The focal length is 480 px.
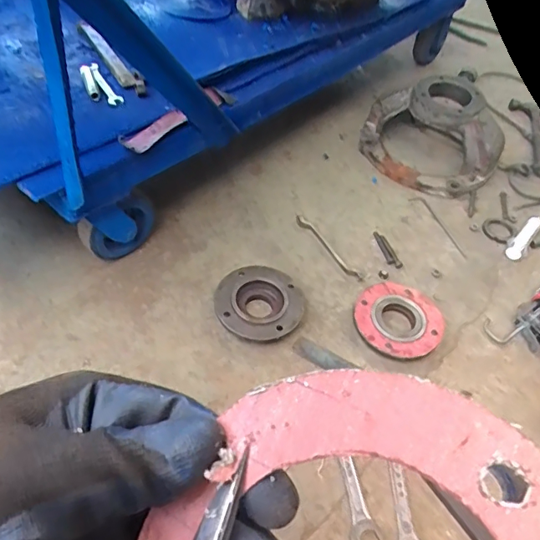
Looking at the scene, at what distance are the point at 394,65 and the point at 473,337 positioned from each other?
0.991 meters

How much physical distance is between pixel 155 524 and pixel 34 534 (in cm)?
4.4

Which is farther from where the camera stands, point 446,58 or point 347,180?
point 446,58

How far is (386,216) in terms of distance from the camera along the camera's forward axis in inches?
42.53

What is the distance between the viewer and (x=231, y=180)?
1.096 m

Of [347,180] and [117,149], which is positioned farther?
[347,180]

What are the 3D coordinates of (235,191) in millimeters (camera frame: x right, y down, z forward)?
(-79, -177, 1084)

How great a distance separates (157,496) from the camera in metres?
0.161

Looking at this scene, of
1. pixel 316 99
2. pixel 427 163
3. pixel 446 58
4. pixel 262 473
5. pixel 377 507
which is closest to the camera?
pixel 262 473

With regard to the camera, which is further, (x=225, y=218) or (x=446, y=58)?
(x=446, y=58)

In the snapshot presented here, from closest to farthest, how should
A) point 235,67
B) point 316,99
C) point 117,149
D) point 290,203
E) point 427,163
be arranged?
point 117,149
point 235,67
point 290,203
point 427,163
point 316,99

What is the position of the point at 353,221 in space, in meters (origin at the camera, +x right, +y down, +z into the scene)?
(0.183, -0.108, 1.053)

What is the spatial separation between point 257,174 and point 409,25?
688 millimetres

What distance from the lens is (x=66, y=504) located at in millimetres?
149

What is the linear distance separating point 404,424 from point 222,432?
63 mm

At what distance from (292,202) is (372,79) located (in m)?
0.662

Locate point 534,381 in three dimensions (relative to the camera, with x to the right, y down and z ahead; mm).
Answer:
(456, 192, 823)

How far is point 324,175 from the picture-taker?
1.161 metres

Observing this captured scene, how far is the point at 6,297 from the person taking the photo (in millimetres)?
778

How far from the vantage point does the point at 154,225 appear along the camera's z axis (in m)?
0.973

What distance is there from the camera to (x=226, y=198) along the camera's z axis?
3.492ft

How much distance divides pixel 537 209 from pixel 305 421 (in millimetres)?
1153

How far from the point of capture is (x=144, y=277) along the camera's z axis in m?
0.864
